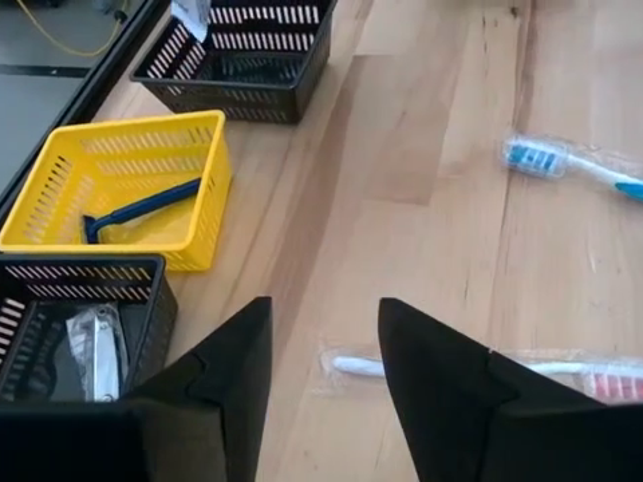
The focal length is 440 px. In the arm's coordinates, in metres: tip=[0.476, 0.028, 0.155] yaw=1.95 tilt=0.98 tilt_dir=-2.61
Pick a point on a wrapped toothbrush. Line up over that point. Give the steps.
Wrapped toothbrush: at (623, 384)
Going straight down, the gripper lands at: (373, 441)
Error right in the picture ≈ 0.125 m
Error up in the picture ≈ 0.018 m
Picture right, in the arm's axes = (cos(yaw), sin(yaw)) = (cos(1.95), sin(1.95)) = (-0.370, 0.929)
Picture up, in the arm's axes = (-sin(yaw), cos(yaw)) = (-0.929, -0.370)
Move = error right * picture right + error up * picture up = 0.125 * (-0.370, 0.929) + 0.018 * (-0.929, -0.370) = (-0.063, 0.109) m
Target = tip + move = (0.476, 0.028) + (-0.063, 0.109) = (0.413, 0.137) m
Distance to move = sqrt((-0.063)^2 + 0.109^2) = 0.126 m
Lined up before the move (within 0.02 m)? 0.126 >= 0.02, so no
